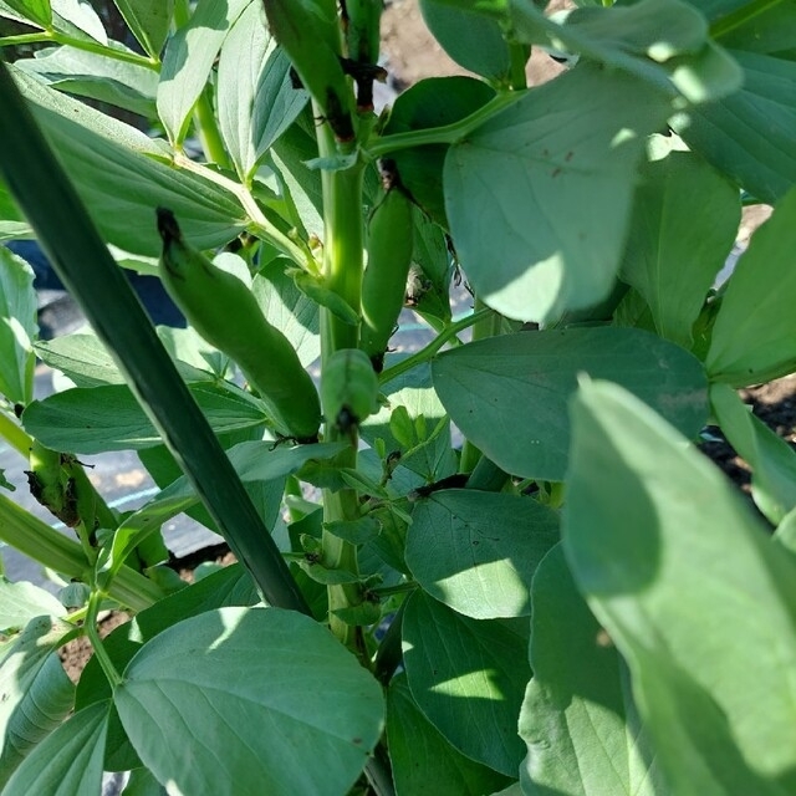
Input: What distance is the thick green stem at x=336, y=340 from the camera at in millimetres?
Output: 461 millimeters
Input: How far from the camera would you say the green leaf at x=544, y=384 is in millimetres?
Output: 440 millimeters
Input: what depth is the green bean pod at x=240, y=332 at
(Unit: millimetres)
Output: 406 millimeters
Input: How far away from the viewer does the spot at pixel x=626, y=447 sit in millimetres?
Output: 275 millimeters
